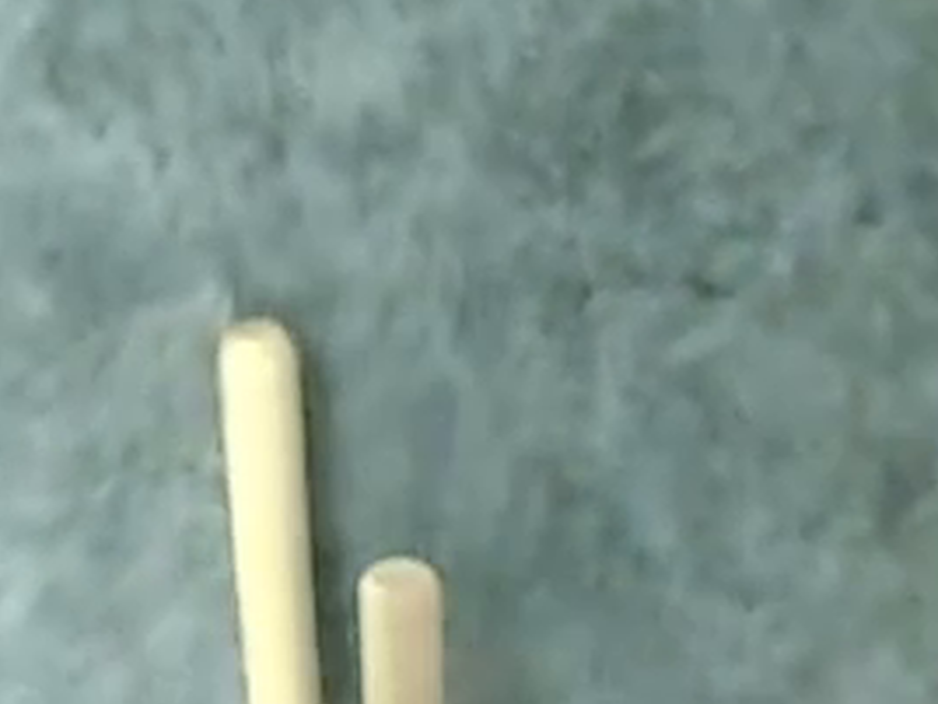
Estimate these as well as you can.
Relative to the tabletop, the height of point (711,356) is 0.000 metres.
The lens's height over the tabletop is 0.109 metres.
